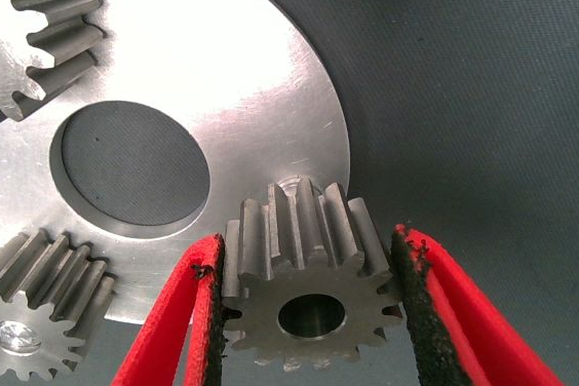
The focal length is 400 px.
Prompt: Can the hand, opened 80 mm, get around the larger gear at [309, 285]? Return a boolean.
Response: True

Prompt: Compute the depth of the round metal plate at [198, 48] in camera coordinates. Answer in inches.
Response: About 4 in from the camera.

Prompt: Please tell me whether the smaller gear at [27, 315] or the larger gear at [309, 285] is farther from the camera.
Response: Looks like the smaller gear.

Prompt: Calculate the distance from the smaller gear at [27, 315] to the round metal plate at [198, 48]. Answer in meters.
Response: I'd say 0.09 m.

